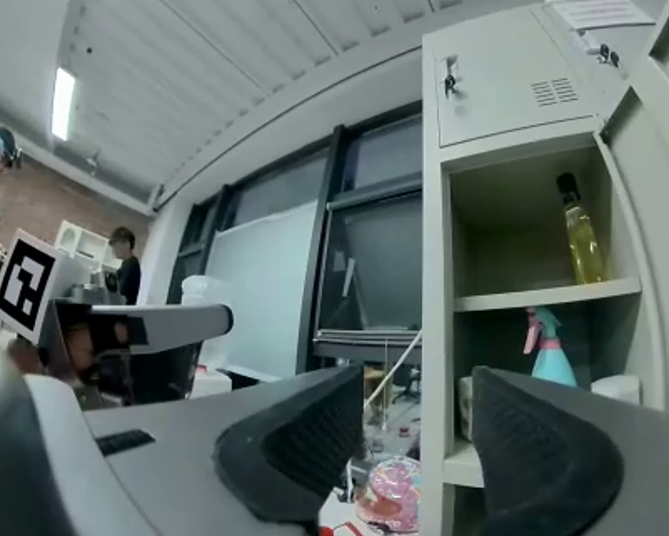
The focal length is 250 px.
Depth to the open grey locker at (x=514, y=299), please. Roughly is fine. Approximately 11 inches.
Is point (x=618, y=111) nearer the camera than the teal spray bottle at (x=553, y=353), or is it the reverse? Point (x=618, y=111).
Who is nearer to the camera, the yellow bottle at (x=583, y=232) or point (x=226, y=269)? Closer: the yellow bottle at (x=583, y=232)
